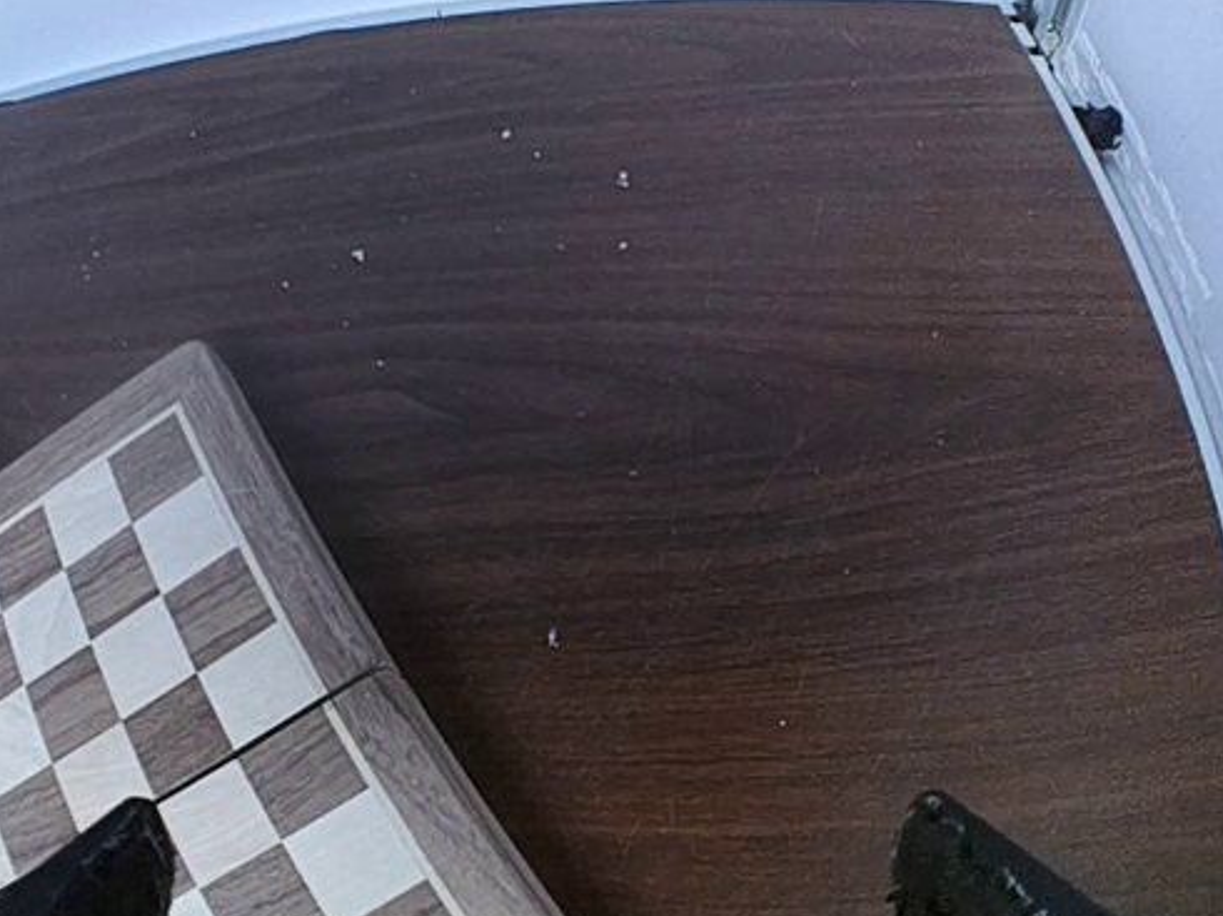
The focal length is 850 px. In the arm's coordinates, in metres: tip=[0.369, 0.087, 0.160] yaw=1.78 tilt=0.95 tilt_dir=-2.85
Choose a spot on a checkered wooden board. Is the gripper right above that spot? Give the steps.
Checkered wooden board: at (96, 652)
Spot straight below the gripper: (601, 859)
Error right in the image ≈ -0.155 m
Error up in the image ≈ 0.058 m
Image right, in the arm's axes = (cos(yaw), sin(yaw)) = (cos(1.78), sin(1.78)) = (-0.208, 0.978)
Image up, in the arm's axes = (-sin(yaw), cos(yaw)) = (-0.978, -0.208)
Move = error right · image right + error up · image up = -0.155 · (-0.208, 0.978) + 0.058 · (-0.978, -0.208) = (-0.024, -0.164) m
Goal = tip + move = (0.369, 0.087) + (-0.024, -0.164) = (0.345, -0.077) m
Length of the move = √((-0.024)² + (-0.164)²) = 0.166 m
Lined up (within 0.02 m)? 0.166 ≥ 0.02, so no
